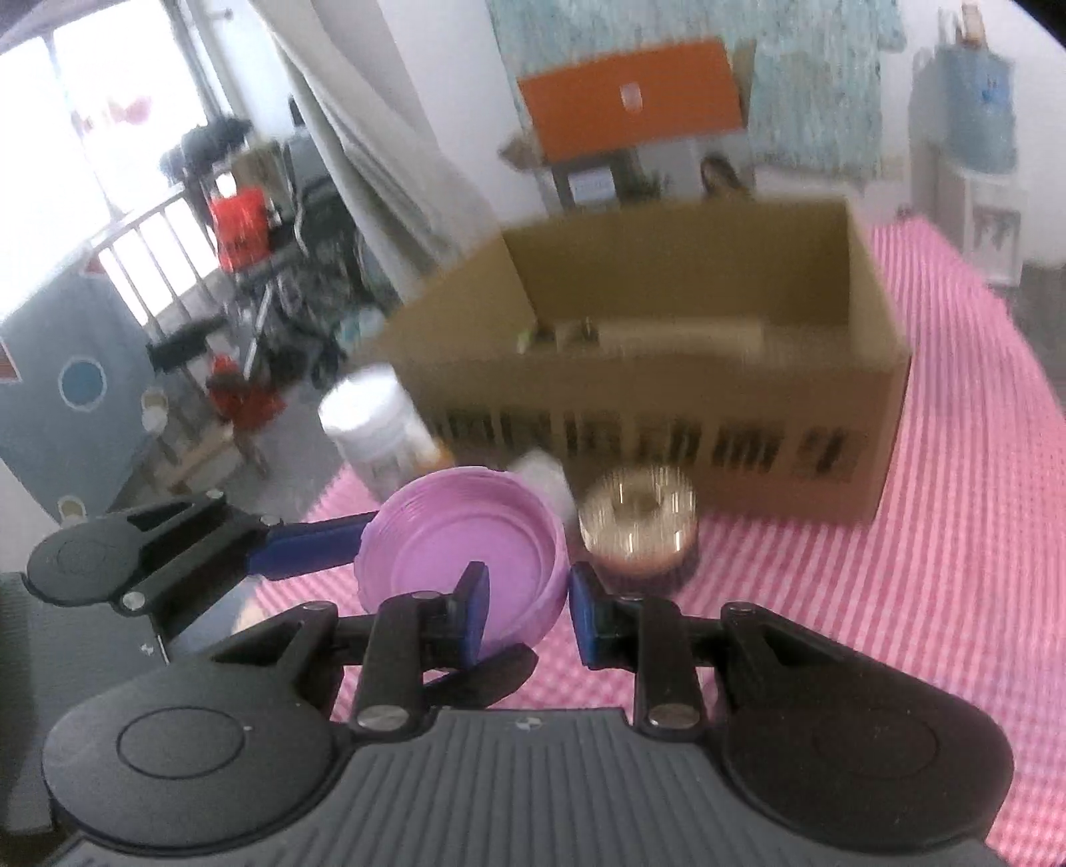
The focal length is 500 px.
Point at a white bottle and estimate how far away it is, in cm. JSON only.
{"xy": [377, 427], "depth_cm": 26.0}
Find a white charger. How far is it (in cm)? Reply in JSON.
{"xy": [543, 471], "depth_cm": 26.5}
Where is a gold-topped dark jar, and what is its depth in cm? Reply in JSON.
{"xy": [637, 527], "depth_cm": 22.4}
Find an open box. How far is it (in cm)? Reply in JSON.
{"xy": [667, 394], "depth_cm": 21.7}
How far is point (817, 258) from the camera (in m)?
0.309
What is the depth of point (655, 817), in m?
0.040
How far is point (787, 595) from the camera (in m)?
0.213
